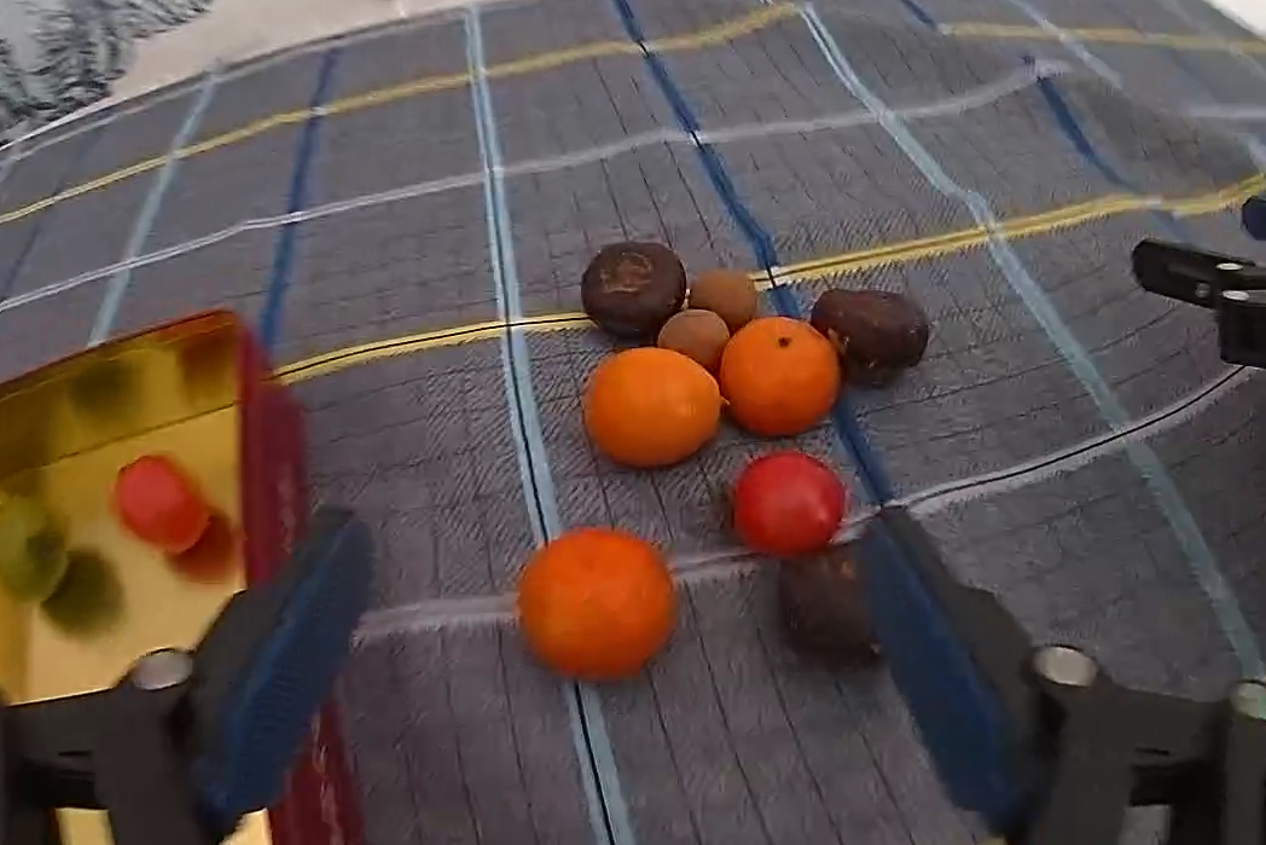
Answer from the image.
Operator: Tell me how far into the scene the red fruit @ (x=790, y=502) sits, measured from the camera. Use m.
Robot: 0.193 metres
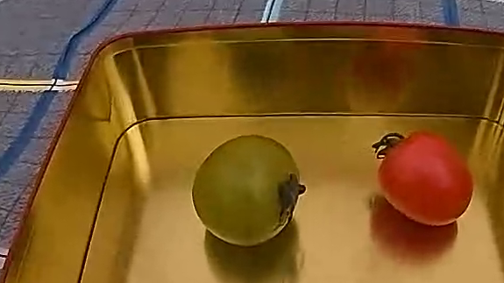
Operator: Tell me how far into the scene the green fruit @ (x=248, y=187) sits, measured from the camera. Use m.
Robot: 0.174 metres
